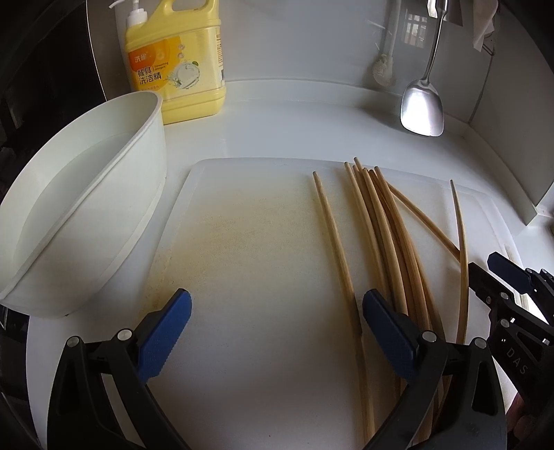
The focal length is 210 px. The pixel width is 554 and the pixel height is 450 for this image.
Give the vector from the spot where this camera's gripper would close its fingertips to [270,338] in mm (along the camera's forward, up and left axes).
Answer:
(-26, -23, 3)

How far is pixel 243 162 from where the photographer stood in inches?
7.45

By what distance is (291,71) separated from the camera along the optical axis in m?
0.286

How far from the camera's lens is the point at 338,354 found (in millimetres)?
98

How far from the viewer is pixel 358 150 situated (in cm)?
22.7

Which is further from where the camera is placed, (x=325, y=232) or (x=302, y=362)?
(x=325, y=232)

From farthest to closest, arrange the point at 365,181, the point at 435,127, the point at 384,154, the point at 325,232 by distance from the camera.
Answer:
the point at 435,127
the point at 384,154
the point at 365,181
the point at 325,232

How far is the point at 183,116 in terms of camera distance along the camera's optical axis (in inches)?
10.43

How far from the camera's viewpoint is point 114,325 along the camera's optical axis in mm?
107

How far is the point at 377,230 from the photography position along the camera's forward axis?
0.466 feet

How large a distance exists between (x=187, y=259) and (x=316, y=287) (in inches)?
3.32

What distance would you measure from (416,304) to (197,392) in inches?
5.40

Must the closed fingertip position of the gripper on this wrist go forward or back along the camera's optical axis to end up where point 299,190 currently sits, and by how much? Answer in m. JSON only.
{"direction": "forward", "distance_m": 0.037}

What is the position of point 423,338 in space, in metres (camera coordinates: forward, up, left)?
(0.061, -0.042, -0.057)

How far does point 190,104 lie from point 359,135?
0.244 m

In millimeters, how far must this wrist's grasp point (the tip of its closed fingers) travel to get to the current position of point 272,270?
11

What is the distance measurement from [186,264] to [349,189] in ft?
0.455

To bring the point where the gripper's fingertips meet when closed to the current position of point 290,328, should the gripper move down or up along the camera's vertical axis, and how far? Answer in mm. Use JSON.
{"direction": "down", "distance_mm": 18}

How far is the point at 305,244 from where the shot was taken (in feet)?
0.454

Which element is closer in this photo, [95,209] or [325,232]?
[95,209]

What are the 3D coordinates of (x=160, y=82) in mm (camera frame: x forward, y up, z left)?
(209, 207, 163)

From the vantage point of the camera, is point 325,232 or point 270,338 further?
point 325,232

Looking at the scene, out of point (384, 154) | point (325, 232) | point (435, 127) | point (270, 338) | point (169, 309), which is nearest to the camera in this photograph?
point (169, 309)

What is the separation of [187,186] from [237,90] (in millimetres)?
240

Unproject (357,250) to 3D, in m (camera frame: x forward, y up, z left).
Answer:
(0.136, -0.013, -0.054)

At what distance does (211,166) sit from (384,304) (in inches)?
7.02

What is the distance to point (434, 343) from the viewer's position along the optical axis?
0.056 m
